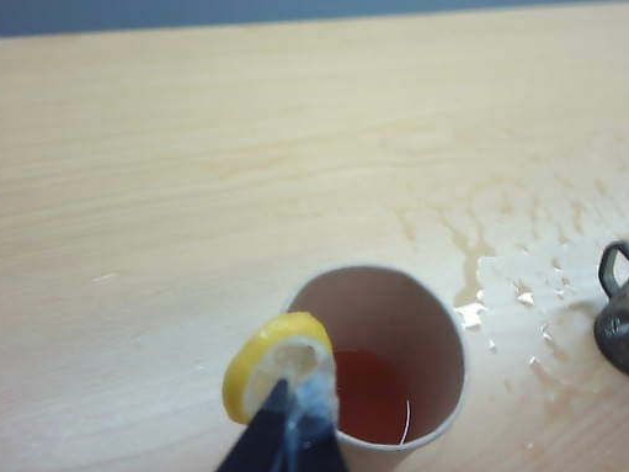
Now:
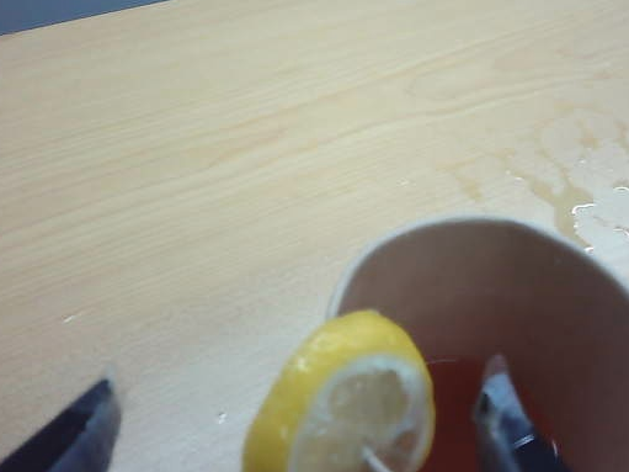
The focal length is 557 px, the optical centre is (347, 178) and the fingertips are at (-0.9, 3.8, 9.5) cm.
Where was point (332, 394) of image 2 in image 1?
[276, 352]
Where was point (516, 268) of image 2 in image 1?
[401, 302]
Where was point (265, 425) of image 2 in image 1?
[239, 361]
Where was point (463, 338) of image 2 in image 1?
[367, 337]
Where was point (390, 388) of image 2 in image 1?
[308, 355]
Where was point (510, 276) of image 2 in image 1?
[397, 306]
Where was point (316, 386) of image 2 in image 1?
[269, 346]
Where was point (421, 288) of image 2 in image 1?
[344, 303]
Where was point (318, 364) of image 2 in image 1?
[271, 335]
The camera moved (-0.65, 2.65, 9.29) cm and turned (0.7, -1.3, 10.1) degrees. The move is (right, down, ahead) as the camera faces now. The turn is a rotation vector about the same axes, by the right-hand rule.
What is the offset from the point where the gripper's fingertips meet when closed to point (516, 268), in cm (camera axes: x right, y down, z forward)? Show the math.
Same point in image 1: (401, 302)
Lens distortion: small
With the camera's turn undone = (401, 302) rotated by (-0.7, 1.3, -10.1) degrees = (436, 297)
Parallax in x = 436 − 516 = -80 px
Pixels from centre = 436 − 347 = 89 px
Depth = (focal length × move right − pixels from centre × move ahead) / parallax = (557 × (-0.65) − 89 × 9.29) / (-80) = (-362.05 − 826.81) / (-80) = -1188.86 / (-80) = 14.9 cm
Right of the camera = (x − centre x) × depth / focal length = (516 − 347) × 14.9 / 557 = 4.5 cm
Down from the camera = (y − centre y) × depth / focal length = (268 − 178) × 14.9 / 557 = 2.4 cm
Offset = (right, down, depth) − fingertips = (4.5, 2.4, 14.9) − (-0.9, 3.8, 9.5) = (5.4, -1.4, 5.4) cm
Between the fingers? no
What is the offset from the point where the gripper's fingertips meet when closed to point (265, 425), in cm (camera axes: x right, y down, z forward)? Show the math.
Same point in image 1: (239, 361)
Lens distortion: small
With the camera's turn undone = (239, 361) rotated by (-0.7, 1.3, -10.1) degrees = (286, 383)
Parallax in y = 383 − 425 = -42 px
Pixels from centre = 383 − 178 = 205 px
Depth = (focal length × move down − pixels from centre × move ahead) / parallax = (557 × 2.65 − 205 × 9.29) / (-42) = (1476.05 − 1904.45) / (-42) = -428.4 / (-42) = 10.2 cm
Right of the camera = (x − centre x) × depth / focal length = (265 − 347) × 10.2 / 557 = -1.5 cm
Down from the camera = (y − centre y) × depth / focal length = (425 − 178) × 10.2 / 557 = 4.5 cm
Offset = (right, down, depth) − fingertips = (-1.5, 4.5, 10.2) − (-0.9, 3.8, 9.5) = (-0.6, 0.7, 0.7) cm
Between the fingers? yes
